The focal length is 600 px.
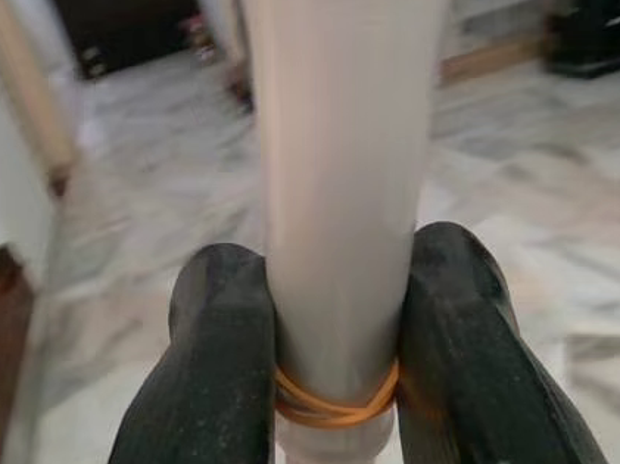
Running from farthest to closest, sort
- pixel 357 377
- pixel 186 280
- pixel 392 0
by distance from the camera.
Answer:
1. pixel 186 280
2. pixel 357 377
3. pixel 392 0

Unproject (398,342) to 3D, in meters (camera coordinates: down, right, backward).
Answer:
(0.016, 0.013, -0.087)

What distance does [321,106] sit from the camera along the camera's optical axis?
0.065 meters

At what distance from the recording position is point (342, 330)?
8.2 centimetres

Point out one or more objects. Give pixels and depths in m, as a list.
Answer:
- broom handle (335,186): 0.071 m

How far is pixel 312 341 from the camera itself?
8.3cm

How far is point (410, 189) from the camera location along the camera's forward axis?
0.269ft

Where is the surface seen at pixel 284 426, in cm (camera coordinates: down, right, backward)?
(3.0, -0.4, -9.2)

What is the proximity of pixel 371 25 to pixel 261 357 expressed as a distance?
3.8 centimetres

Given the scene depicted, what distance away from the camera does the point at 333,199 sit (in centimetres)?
7.2

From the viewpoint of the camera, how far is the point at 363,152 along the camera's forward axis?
68mm

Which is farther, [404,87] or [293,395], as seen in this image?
[293,395]

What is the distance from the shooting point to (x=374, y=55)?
0.204ft

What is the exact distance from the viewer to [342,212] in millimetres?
73

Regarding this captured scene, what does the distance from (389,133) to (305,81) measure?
0.037 feet

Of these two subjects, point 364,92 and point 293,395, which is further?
point 293,395
